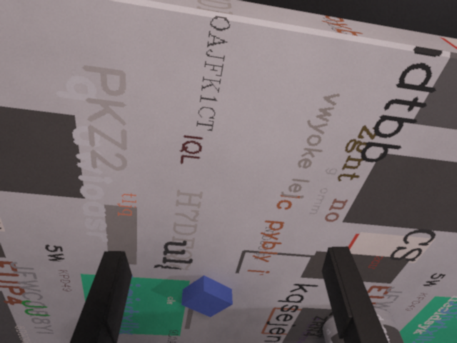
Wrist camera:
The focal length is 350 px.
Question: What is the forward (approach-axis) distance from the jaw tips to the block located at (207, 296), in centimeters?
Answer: 7.2 centimeters.

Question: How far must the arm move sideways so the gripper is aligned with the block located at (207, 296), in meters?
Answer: 0.015 meters to the left.

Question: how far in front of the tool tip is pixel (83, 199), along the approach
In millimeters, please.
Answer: 83 millimeters.

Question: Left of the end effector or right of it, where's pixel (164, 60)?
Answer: Left.

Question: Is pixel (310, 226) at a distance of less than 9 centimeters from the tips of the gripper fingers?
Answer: No.

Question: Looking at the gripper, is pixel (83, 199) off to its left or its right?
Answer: Left.

